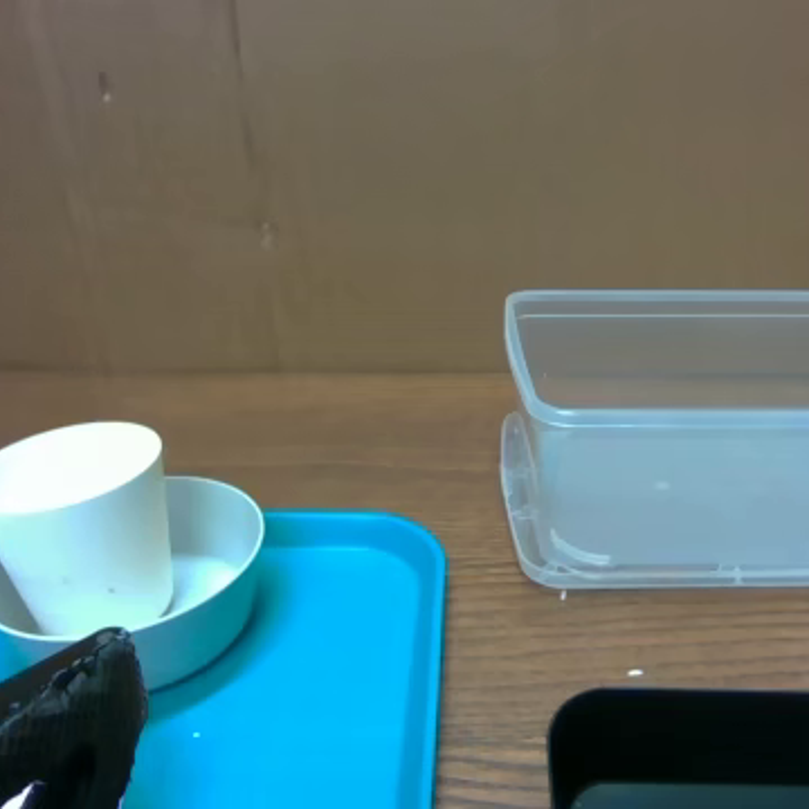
[request] Right or left: which direction should I push the cup to close its gap with the photo's centre line?
[reply] Right.
[request] With columns numbered from the right edge, is the column shift that would bring the bowl seen at (216, 520) to the centre negative or positive?
[reply] Negative.
[request] To centre the cup by extending the frame, which side should I extend, left or right?
[reply] Left.
[request] Suppose someone pokes the bowl seen at (216, 520) so it slides right in the picture; does it go toward the centre or away from the centre of the frame?
[reply] Toward the centre.
